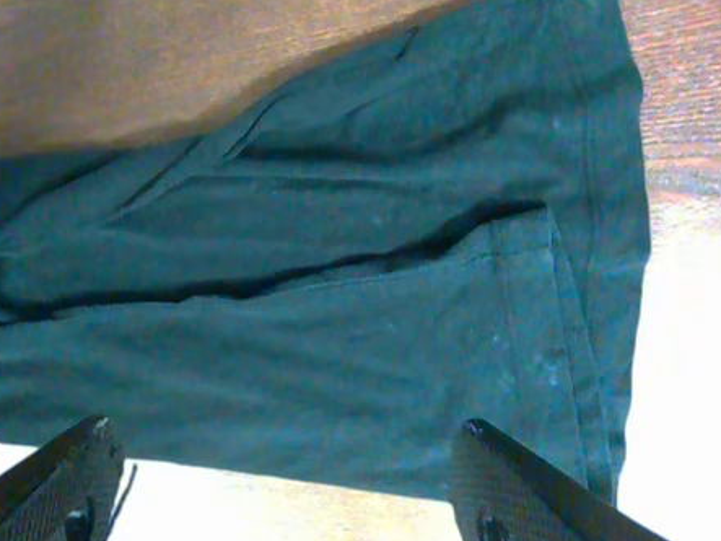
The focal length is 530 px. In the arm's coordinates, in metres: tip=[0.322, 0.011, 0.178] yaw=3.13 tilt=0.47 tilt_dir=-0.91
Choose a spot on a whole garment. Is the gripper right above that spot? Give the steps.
Whole garment: at (257, 287)
Spot straight below the gripper: (395, 296)
Error right in the picture: about -0.076 m
Error up in the picture: about 0.001 m
Picture right, in the arm's axes = (cos(yaw), sin(yaw)) = (cos(3.13), sin(3.13)) = (-1.000, 0.012)
Picture up, in the arm's axes = (-sin(yaw), cos(yaw)) = (-0.012, -1.000)
Move = error right * picture right + error up * picture up = -0.076 * (-1.000, 0.012) + 0.001 * (-0.012, -1.000) = (0.076, -0.002) m
Goal = tip + move = (0.322, 0.011) + (0.076, -0.002) = (0.398, 0.009) m
Distance to move = sqrt(0.076^2 + (-0.002)^2) = 0.076 m
Lined up (within 0.02 m)? 0.076 >= 0.02, so no
